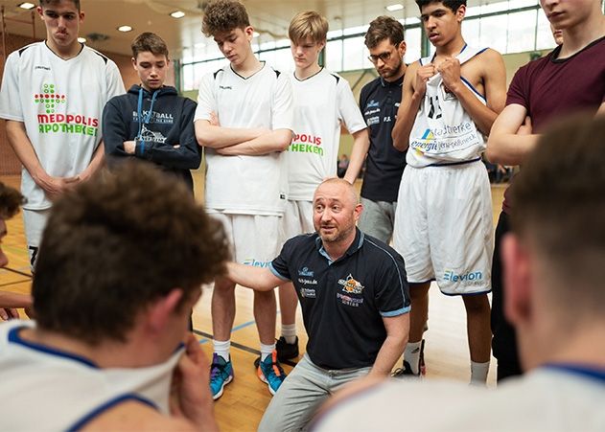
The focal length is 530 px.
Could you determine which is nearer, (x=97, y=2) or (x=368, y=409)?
(x=368, y=409)

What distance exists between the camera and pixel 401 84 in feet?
11.4

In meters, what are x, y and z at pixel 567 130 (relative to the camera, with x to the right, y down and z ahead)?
(0.34, -0.11, 0.69)

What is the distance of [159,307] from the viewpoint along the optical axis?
89 cm

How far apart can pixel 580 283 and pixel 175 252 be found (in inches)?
24.3

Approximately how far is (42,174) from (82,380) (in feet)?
8.30

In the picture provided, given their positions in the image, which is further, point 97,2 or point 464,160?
point 97,2

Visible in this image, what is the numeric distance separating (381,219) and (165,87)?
162cm

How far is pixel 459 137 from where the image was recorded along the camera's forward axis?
2752 millimetres

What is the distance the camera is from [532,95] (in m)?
2.22

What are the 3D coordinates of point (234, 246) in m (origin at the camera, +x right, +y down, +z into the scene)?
(-0.39, 0.18, 3.05)

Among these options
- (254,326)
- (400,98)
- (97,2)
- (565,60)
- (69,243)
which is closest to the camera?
(69,243)

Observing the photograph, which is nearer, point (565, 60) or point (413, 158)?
point (565, 60)

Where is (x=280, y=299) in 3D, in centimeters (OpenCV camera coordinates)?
(-14, 55, 346)

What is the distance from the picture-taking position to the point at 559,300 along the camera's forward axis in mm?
665

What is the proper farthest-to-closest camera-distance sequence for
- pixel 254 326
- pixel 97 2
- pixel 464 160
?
pixel 97 2
pixel 254 326
pixel 464 160

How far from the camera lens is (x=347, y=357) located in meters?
2.43

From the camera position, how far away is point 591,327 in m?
0.64

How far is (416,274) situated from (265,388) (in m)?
1.10

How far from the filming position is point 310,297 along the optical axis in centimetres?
254

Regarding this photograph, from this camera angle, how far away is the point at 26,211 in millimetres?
3086

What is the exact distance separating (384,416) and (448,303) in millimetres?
4291

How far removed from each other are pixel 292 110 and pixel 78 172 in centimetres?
134
